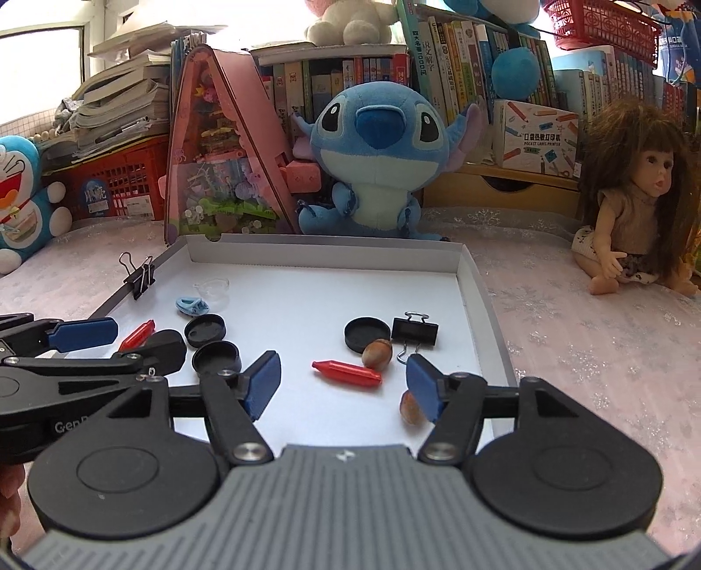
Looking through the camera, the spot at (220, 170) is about 34 centimetres away.
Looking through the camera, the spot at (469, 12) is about 33 centimetres away.
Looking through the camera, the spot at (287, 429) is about 17 centimetres away.
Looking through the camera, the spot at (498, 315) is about 26 centimetres away.
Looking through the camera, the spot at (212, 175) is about 35 centimetres away.
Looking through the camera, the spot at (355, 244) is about 31 centimetres away.
